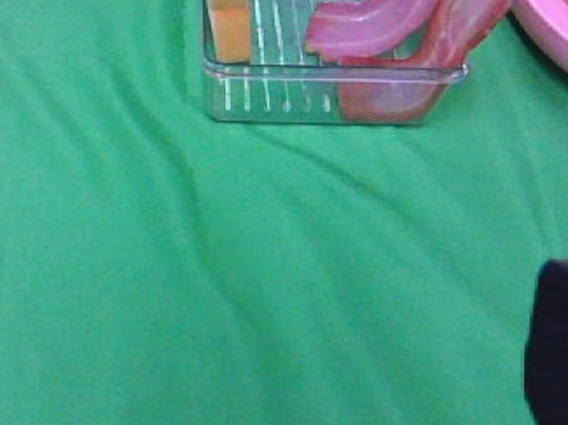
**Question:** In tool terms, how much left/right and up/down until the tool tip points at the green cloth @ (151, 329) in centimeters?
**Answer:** It needs 1.2 centimeters left and 15.9 centimeters down.

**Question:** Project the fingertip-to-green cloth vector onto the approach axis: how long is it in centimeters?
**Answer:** The green cloth: 22.1 centimeters.

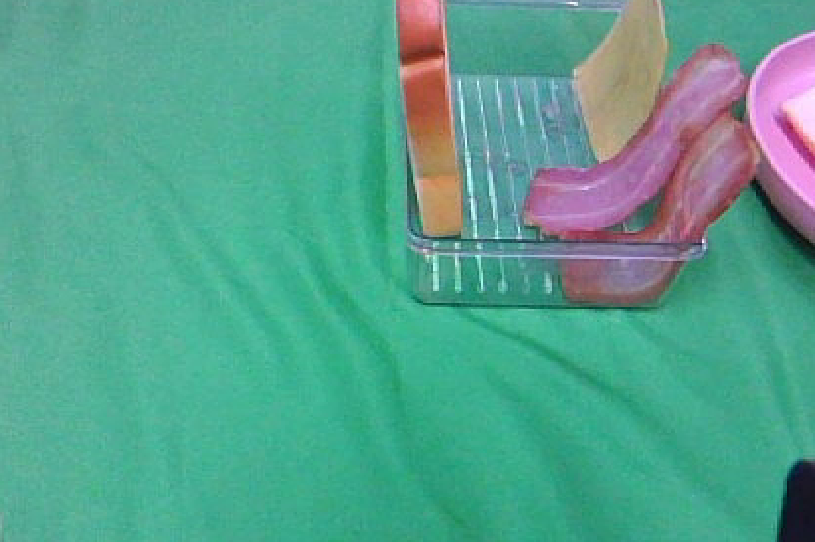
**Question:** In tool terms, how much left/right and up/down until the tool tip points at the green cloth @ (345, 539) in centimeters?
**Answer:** It needs 1.4 centimeters left and 15.9 centimeters down.

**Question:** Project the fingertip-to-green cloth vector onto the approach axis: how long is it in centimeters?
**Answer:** The green cloth: 22.1 centimeters.

